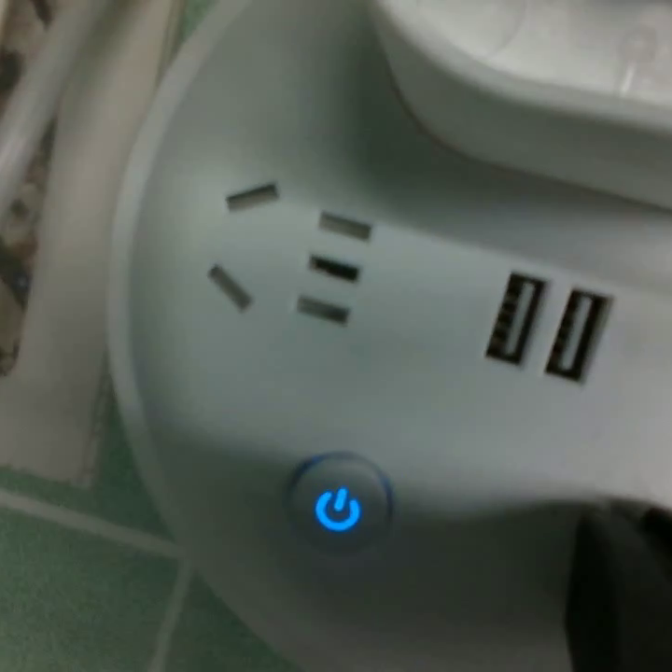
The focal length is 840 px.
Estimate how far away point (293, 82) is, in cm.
11.9
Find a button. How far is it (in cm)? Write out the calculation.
Location: (338, 497)
Edge pixels: (288, 503), (390, 503)
Size in pixels = 390 - 288 = 102 px
Real size ≈ 1.5 cm
Distance from the camera = focal length * real size / size in pixels = 840 * 1.5 / 102 = 12.4 cm
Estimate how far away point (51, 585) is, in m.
0.165
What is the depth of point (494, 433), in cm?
12.3
